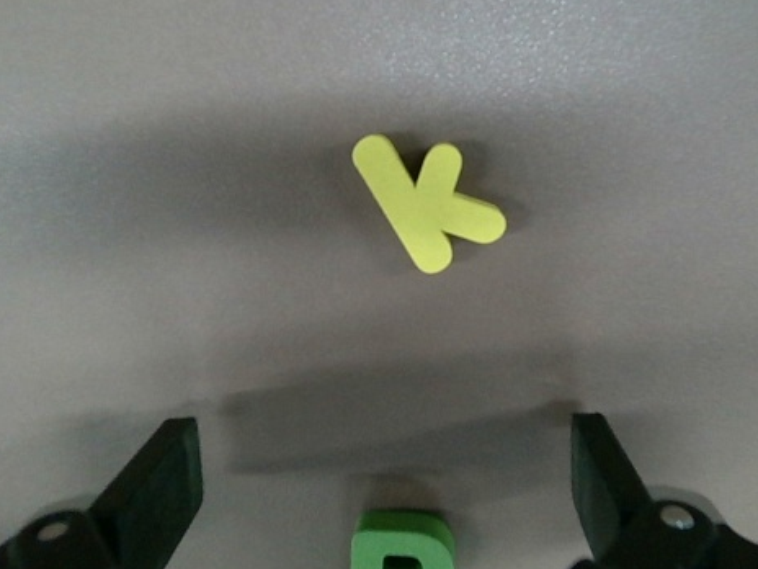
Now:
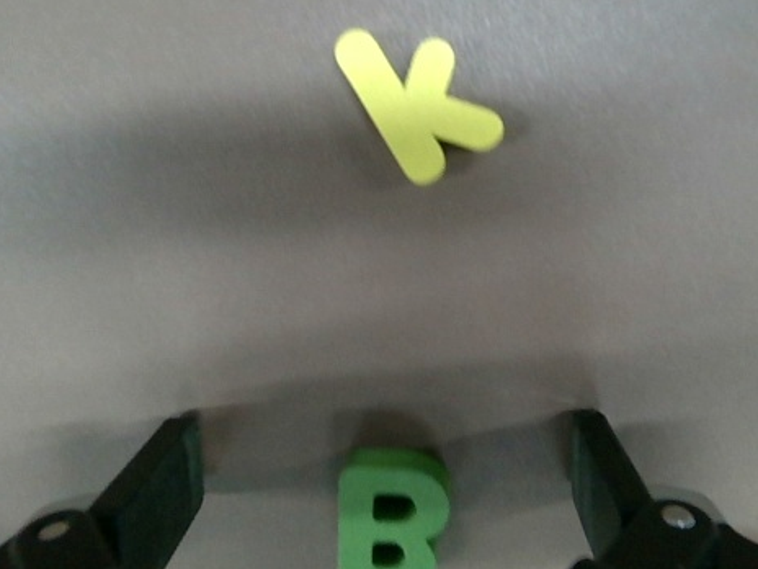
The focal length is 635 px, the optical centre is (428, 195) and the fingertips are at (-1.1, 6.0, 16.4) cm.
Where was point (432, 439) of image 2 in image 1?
[437, 497]
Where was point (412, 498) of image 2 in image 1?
[420, 559]
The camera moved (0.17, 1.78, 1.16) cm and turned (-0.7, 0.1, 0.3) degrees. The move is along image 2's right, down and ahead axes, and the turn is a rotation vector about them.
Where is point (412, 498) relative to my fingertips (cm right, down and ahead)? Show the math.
Same point in image 1: (420, 559)
Lens distortion: small
Corrected for the turn = (420, 559) rotated by (0.7, -0.1, -0.3) degrees = (421, 549)
Shift in y = 549 − 498 = 51 px
Pixels from centre = 549 − 195 = 354 px
Depth = (focal length × move down − pixels from centre × move ahead) / shift = (635 × 1.78 − 354 × 1.16) / 51 = (1130.3 − 410.64) / 51 = 719.66 / 51 = 14.1 cm
Right of the camera = (x − centre x) × depth / focal length = (412 − 428) × 14.1 / 635 = -0.4 cm
Down from the camera = (y − centre y) × depth / focal length = (498 − 195) × 14.1 / 635 = 6.7 cm
Offset = (right, down, depth) − fingertips = (-0.4, 6.7, 14.1) − (-1.1, 6.0, 16.4) = (0.7, 0.7, -2.3) cm
Between the fingers? yes
